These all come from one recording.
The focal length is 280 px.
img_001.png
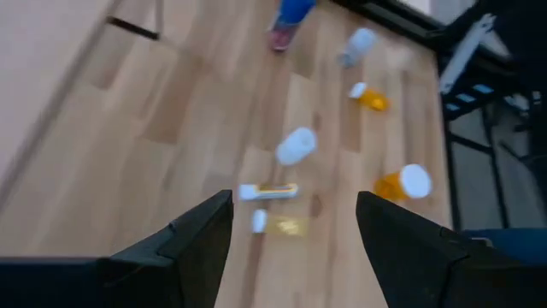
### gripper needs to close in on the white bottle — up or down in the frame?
Up

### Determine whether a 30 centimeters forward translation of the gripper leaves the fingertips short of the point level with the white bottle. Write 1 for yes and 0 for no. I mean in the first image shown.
1

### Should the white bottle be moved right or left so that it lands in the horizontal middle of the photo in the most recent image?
Left

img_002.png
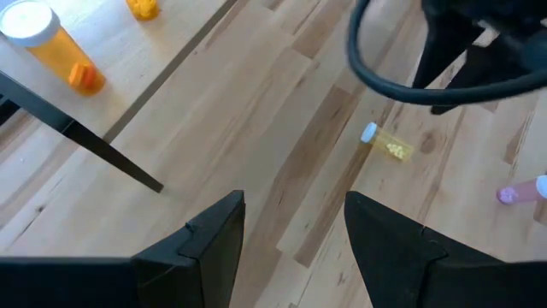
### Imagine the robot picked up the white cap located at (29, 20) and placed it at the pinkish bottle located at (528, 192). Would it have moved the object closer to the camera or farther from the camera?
Farther

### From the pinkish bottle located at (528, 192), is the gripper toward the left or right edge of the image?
Left

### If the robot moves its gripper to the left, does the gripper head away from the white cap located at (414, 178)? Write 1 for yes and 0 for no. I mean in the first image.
1

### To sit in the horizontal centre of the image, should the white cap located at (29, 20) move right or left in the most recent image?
Right

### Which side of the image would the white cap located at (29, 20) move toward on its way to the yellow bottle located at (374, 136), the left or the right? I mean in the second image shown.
Right

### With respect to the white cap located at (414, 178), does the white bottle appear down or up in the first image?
Up

